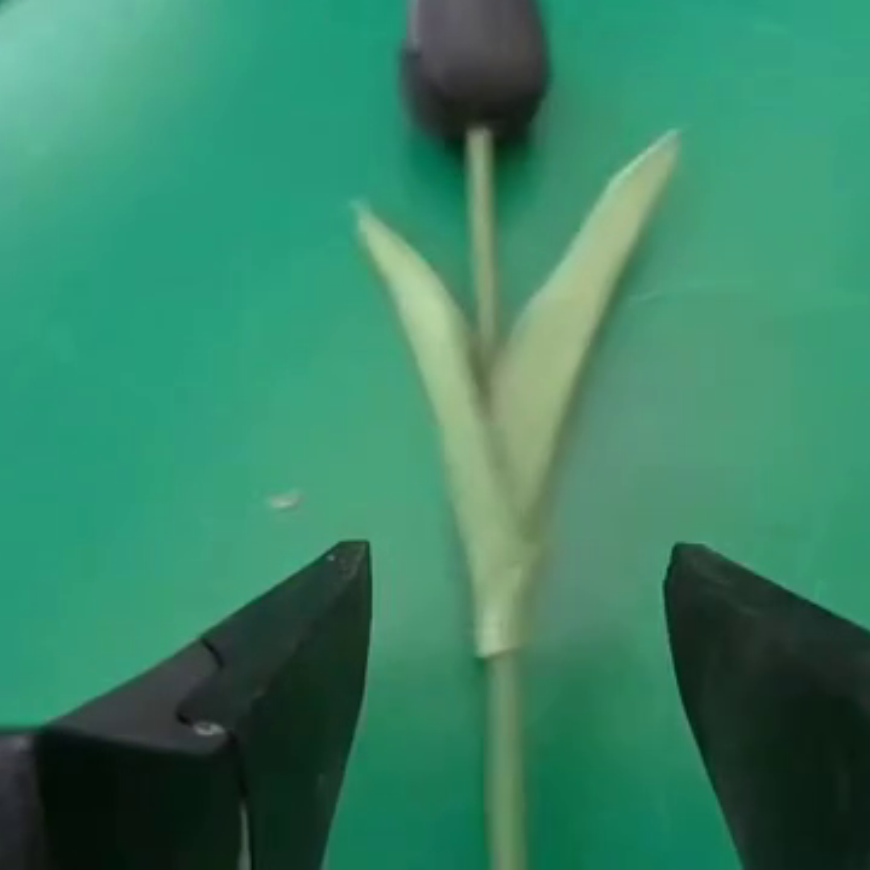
I can touch the stem at <506, 757> with my fingertips by moving 0 mm left, 45 mm down and 16 mm forward.
Seen from the wrist camera, the green leaf at <537, 370> sits off the gripper axis vertically, at 16 mm up.
Ignoring sideways offset, the green leaf at <537, 370> is ahead of the fingertips along the gripper's pointing direction by 53 mm.
